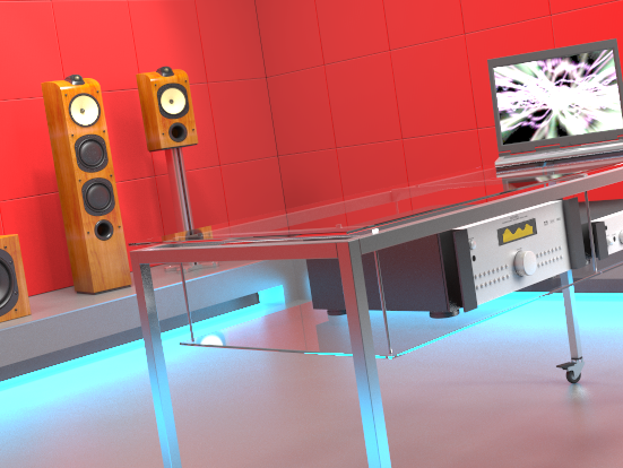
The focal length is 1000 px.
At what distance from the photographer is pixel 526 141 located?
2.72 metres

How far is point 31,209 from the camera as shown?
5053mm

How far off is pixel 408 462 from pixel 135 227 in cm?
329

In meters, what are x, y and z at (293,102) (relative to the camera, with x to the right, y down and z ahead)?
(-0.11, -0.82, 6.19)

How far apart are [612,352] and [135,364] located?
1940 millimetres

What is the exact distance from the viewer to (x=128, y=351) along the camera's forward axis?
4.54 meters

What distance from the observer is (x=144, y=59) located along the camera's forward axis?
5.62 meters

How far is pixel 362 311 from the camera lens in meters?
1.52

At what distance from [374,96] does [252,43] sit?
3.16 ft

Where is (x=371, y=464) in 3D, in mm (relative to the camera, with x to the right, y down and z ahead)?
(91, 351, 1546)

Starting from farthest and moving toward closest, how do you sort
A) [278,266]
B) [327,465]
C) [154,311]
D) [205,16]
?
[205,16] → [278,266] → [327,465] → [154,311]

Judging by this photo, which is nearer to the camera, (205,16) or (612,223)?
(612,223)

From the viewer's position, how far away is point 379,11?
222 inches

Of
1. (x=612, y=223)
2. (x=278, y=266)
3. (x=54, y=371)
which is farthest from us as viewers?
(x=278, y=266)

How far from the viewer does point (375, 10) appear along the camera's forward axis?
5.65 meters

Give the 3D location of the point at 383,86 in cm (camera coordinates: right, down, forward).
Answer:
(41, -84, 570)

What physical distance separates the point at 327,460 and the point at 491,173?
33.9 inches

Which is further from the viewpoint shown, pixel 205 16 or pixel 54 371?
pixel 205 16

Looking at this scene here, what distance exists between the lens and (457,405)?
117 inches

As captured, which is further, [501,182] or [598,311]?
[598,311]

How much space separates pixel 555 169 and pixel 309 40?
3.99 m

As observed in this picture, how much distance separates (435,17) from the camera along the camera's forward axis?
5.39 m

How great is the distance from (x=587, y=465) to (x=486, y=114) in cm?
316
